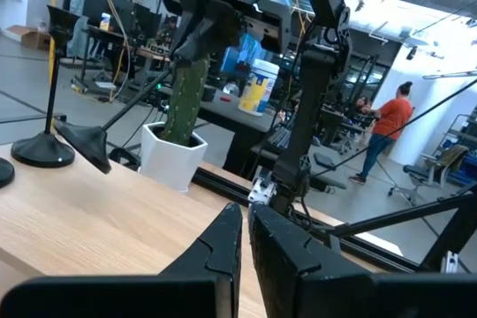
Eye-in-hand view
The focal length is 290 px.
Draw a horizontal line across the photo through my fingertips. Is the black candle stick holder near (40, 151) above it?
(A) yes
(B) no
(A) yes
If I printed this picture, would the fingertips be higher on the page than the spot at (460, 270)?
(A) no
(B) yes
(B) yes
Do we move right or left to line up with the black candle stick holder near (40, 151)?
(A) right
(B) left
(B) left
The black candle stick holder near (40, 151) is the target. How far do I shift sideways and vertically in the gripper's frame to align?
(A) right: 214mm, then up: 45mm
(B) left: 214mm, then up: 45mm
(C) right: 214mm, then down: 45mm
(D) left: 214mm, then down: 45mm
(D) left: 214mm, then down: 45mm
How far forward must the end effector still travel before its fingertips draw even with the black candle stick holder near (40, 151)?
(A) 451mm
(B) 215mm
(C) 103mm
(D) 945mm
(B) 215mm
